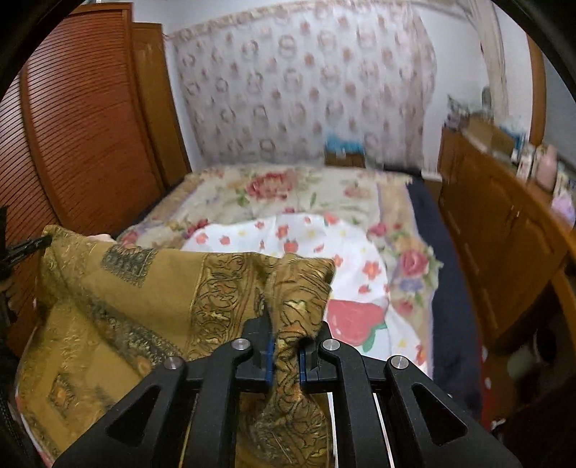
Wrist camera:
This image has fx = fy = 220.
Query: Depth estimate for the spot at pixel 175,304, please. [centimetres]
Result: 12.9 centimetres.
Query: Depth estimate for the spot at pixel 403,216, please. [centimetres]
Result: 79.5 centimetres.
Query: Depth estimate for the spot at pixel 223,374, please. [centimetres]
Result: 6.1 centimetres.
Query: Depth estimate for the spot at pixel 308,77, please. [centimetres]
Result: 136.8 centimetres.
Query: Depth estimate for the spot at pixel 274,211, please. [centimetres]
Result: 88.5 centimetres.
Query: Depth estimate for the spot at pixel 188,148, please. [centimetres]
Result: 195.5 centimetres.
